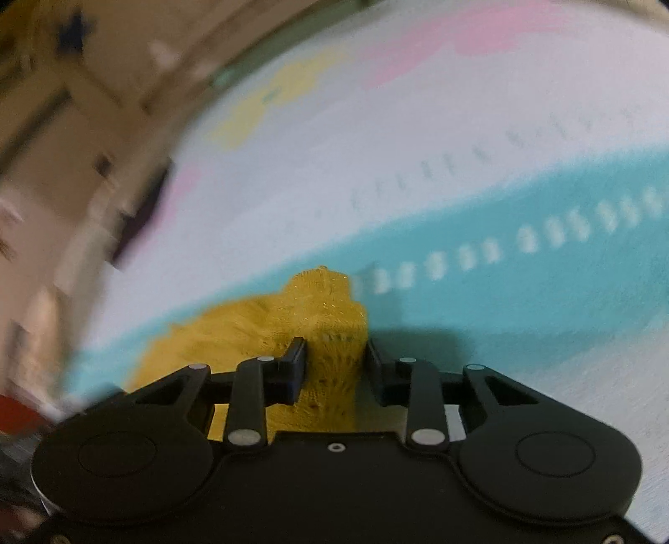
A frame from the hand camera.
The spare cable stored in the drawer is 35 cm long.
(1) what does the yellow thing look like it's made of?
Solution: It looks like a thin, textured knit or lacy fabric.
(2) Which object has the greater depth, the yellow garment at (293, 322) or the spot at (305, 116)?
Solution: the spot at (305, 116)
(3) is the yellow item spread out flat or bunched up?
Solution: bunched up
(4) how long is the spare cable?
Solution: The spare cable is 35 cm long.
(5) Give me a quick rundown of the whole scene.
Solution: A black two-finger gripper is at the bottom of the frame, with a bunched yellow cloth at its fingertips. Behind it is a white surface with a wide turquoise band, a row of pale marks and blurry pink and yellow patches. The view is tilted, and the background at upper left is out of focus.
